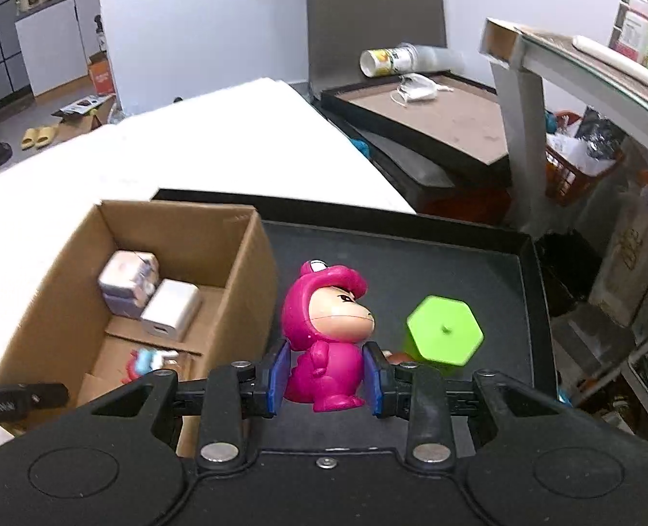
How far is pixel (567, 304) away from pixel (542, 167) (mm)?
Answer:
317 millimeters
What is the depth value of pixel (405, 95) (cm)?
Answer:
64.9 centimeters
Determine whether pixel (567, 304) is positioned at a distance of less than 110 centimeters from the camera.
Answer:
Yes
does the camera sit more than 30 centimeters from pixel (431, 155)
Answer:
Yes
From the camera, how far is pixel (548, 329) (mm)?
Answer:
255 millimeters
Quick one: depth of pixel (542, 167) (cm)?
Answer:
40.1 centimeters
